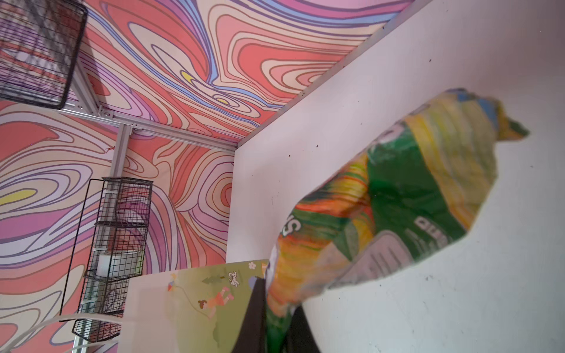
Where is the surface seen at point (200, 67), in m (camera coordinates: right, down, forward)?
(-0.158, -0.228, 0.444)

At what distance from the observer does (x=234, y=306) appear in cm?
28.8

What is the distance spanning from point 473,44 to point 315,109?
0.753 ft

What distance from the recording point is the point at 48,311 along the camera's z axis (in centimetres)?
52.3

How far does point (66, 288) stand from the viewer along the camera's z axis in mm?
547

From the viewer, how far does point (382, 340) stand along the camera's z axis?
230 millimetres

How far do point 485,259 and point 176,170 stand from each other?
0.782 meters

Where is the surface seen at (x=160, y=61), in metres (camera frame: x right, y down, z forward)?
(-0.244, -0.236, 0.436)

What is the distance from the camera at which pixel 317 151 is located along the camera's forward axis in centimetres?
37.5

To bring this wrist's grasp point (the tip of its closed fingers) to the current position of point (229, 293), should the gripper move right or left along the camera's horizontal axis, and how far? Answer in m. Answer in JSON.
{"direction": "left", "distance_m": 0.062}

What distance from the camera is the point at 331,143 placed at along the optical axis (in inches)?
13.62

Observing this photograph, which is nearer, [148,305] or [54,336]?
[148,305]

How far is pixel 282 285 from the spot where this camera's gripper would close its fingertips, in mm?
23

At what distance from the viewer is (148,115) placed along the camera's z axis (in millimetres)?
660

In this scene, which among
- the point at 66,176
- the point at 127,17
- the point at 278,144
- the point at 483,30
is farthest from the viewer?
the point at 66,176

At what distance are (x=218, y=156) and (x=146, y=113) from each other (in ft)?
0.927

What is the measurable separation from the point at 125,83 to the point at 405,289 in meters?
0.694

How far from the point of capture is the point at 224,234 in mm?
788

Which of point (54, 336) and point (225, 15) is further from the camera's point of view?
point (54, 336)

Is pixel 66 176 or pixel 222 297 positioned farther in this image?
pixel 66 176

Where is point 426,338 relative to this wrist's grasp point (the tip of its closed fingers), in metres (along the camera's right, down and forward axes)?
(0.156, 0.101, 0.102)

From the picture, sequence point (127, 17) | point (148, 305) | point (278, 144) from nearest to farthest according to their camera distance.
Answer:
1. point (148, 305)
2. point (127, 17)
3. point (278, 144)

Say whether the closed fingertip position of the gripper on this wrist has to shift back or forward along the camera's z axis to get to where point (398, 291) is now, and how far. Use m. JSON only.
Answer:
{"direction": "forward", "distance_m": 0.129}

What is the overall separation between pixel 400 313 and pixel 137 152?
788mm

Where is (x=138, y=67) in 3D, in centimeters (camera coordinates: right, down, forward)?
(-30.6, -23.6, 45.6)

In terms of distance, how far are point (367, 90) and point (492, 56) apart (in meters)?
0.130

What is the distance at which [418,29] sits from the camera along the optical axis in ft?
0.812
